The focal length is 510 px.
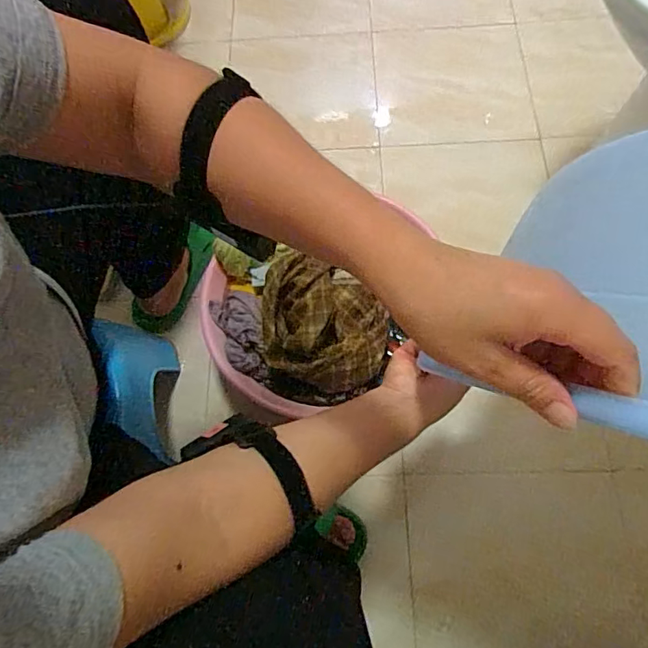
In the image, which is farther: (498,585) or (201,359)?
(201,359)

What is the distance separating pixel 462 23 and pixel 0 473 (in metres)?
1.168

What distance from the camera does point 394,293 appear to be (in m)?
0.257

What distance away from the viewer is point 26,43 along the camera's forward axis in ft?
0.833

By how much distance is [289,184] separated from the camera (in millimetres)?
280

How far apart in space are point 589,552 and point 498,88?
82.7cm

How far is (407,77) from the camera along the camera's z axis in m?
1.009

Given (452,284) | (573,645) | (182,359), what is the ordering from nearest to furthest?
(452,284)
(573,645)
(182,359)

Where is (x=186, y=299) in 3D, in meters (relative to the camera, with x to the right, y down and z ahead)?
(-0.224, -0.041, 0.825)

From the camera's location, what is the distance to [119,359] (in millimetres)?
651

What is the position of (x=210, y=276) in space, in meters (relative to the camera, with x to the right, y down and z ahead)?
(-0.164, -0.068, 0.733)

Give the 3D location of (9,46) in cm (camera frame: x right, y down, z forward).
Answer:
(-15.4, -13.6, 24.9)

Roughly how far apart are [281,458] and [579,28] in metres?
1.090

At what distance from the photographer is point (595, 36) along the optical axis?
100.5 cm

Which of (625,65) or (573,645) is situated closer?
(573,645)

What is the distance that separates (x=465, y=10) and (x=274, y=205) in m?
1.056

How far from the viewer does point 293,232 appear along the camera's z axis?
283 mm

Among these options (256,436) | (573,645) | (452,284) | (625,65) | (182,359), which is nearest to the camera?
(452,284)

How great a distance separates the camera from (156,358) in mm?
748

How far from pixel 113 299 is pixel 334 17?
77.2cm

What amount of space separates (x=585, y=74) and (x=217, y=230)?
0.929 metres

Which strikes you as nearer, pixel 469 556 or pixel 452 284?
pixel 452 284

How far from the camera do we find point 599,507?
71.4 cm
